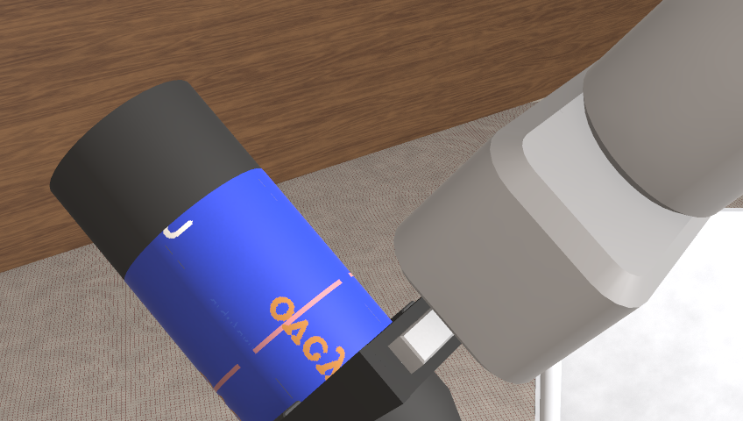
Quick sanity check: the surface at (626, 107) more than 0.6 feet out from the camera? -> yes
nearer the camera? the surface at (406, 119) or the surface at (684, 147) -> Closer: the surface at (684, 147)
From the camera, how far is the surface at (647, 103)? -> That's 0.7 feet.
